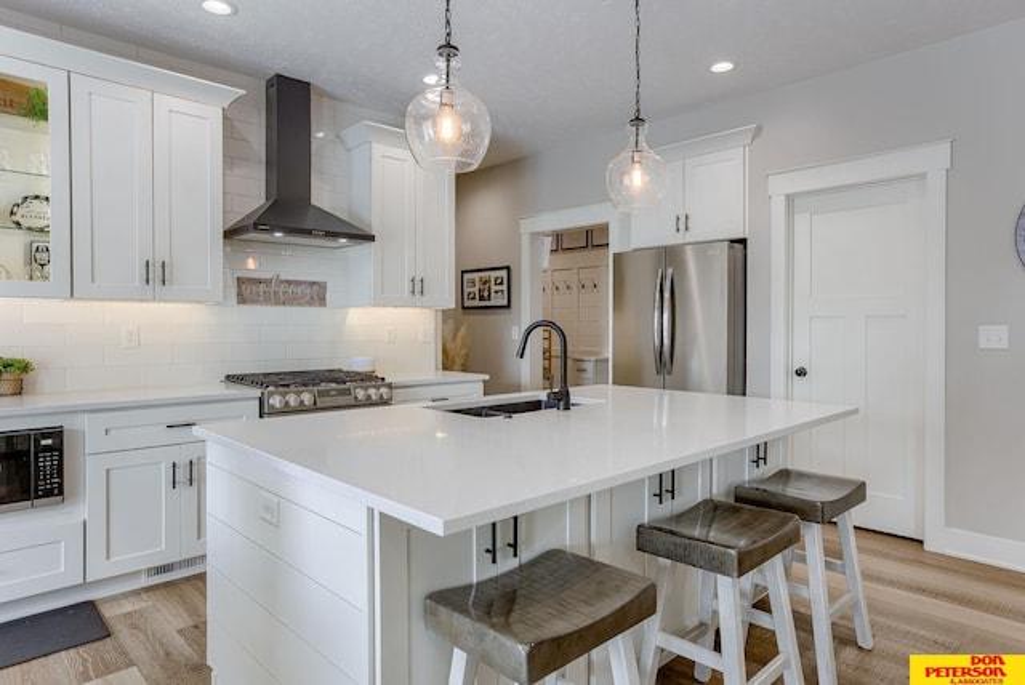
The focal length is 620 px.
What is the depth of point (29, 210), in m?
2.795
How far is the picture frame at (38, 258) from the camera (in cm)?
279.3
